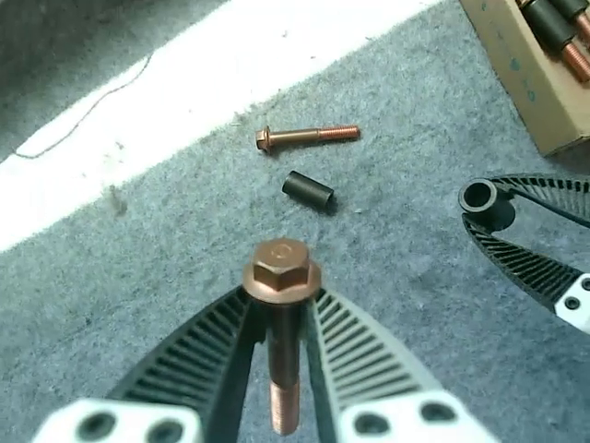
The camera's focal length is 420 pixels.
Operator: Need the closer of pixel (x=206, y=133) and pixel (x=556, y=329) to the camera.
Robot: pixel (x=556, y=329)
Operator: what depth is pixel (x=399, y=242) at
[cm] Round it.
Robot: 30 cm
Operator: Between pixel (x=560, y=24) and pixel (x=68, y=296), which is further from where the shot was taken?
Robot: pixel (x=68, y=296)
Operator: What's the z-distance of pixel (x=201, y=368) from the camera, in cm? Round it.
Robot: 9 cm
Operator: Compute the depth of pixel (x=374, y=307) in camera coordinates. [cm] Round it.
Robot: 30 cm
Operator: Pixel (x=374, y=307) and pixel (x=556, y=329): distance, in cm? Round it.
Robot: 12 cm
Operator: Say how far pixel (x=560, y=24) is from pixel (x=399, y=242). [cm] Round it.
Robot: 18 cm
